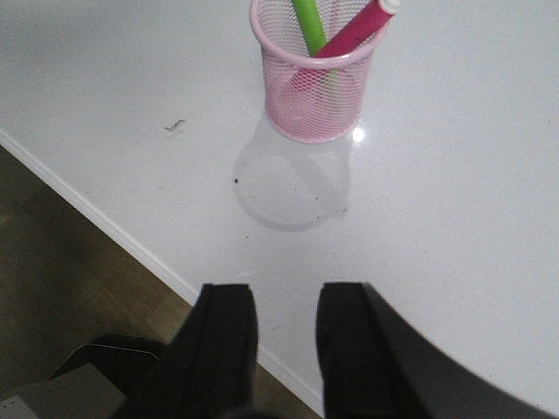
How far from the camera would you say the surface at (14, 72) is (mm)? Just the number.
399
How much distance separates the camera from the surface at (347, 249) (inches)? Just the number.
12.6
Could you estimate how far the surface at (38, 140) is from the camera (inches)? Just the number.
14.5
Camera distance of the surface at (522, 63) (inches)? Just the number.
15.0
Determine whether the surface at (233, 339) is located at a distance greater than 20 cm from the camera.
no
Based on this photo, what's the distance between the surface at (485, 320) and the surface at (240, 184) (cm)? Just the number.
20.1
